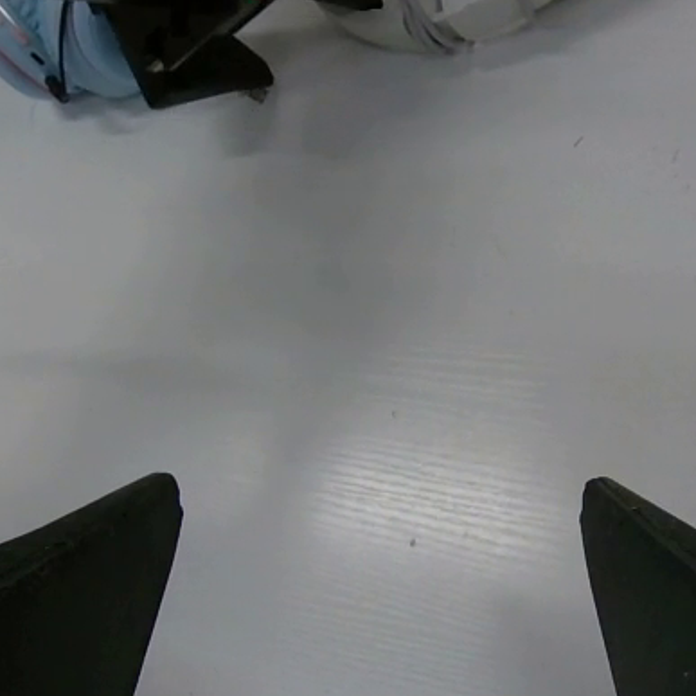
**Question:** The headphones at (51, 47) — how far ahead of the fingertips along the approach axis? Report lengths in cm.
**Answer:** 33.4

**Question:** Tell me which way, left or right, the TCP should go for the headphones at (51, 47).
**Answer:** left

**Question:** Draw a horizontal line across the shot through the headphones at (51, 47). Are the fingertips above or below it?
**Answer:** below

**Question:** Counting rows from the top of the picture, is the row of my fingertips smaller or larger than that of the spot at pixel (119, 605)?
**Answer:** smaller

